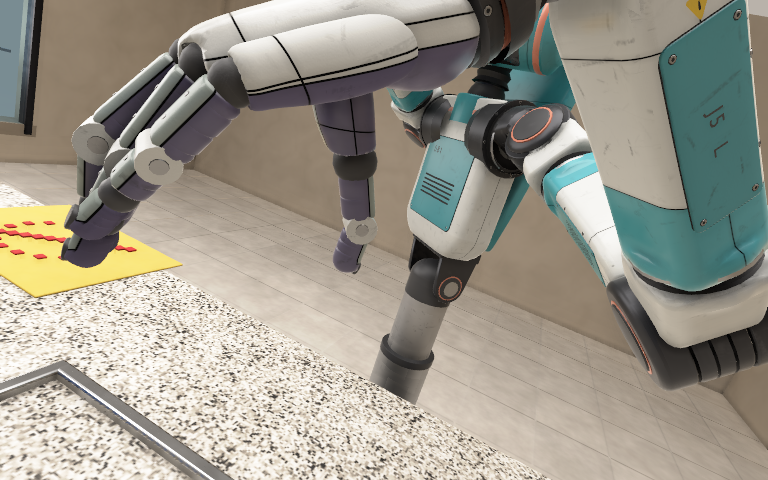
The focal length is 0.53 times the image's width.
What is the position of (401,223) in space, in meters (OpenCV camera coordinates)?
(0.202, -0.190, 4.768)

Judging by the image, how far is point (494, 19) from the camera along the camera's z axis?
0.15 meters

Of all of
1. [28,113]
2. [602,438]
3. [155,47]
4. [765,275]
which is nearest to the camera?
[765,275]

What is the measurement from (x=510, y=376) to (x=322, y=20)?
10.040ft

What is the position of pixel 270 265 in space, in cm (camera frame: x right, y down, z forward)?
(-94.3, 21.2, 343.3)

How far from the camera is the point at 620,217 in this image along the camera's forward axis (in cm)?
25.9

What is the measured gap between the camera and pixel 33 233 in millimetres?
821

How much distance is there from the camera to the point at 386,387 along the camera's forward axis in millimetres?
885

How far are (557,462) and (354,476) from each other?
207.2 centimetres

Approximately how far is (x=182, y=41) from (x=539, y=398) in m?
3.00

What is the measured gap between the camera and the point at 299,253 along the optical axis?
154.27 inches

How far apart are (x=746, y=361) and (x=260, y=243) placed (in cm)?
382.3

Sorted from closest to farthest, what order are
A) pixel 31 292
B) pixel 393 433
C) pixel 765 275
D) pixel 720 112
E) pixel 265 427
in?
pixel 720 112 → pixel 765 275 → pixel 265 427 → pixel 393 433 → pixel 31 292

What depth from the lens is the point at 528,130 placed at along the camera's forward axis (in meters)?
0.59

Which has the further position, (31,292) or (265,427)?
(31,292)

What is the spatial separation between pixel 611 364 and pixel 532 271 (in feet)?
3.63

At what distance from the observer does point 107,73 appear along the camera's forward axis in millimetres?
4321

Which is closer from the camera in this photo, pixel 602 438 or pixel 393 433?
pixel 393 433

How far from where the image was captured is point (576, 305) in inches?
164.60

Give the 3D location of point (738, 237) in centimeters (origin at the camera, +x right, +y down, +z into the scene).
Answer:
(19.6, -0.1, 22.9)

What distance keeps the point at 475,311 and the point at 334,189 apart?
2.26 metres

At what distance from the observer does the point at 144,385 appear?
0.54m

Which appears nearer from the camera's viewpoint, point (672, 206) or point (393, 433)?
point (672, 206)
